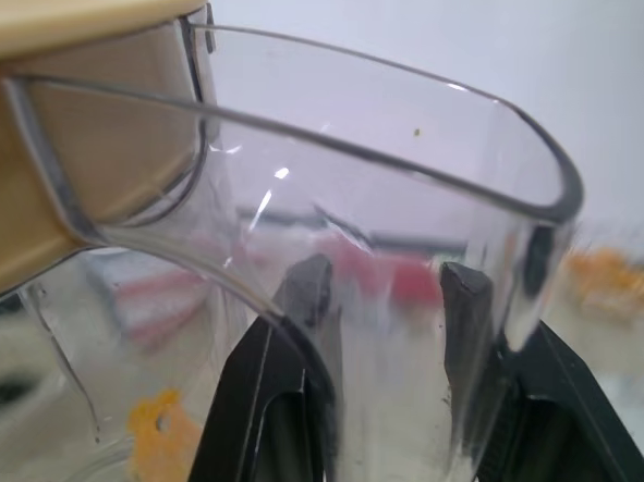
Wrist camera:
From where this photo was taken, how far away is point (x=583, y=383)? Tell me briefly.
The estimated depth of point (x=583, y=383) from the camera is 6.6 centimetres.
Give me the depth of point (x=263, y=400). Tell me briefly.
The estimated depth of point (x=263, y=400) from the camera is 6.1 centimetres.
What's the depth of point (x=602, y=417) in this frame? Tell me briefly.
The range from the camera to point (x=602, y=417) is 6.0 centimetres.
Find the difference in distance from the camera, point (x=570, y=266) versus point (x=506, y=446). Tell me briefly.
The depth of point (x=570, y=266) exceeds that of point (x=506, y=446) by 41.3 centimetres.
Find the depth of point (x=278, y=363). Tell me briefly.
The range from the camera to point (x=278, y=363) is 6.7 centimetres.
the depth at point (x=527, y=435)? Tell me briefly.
The camera sees point (x=527, y=435) at a depth of 6.3 centimetres.
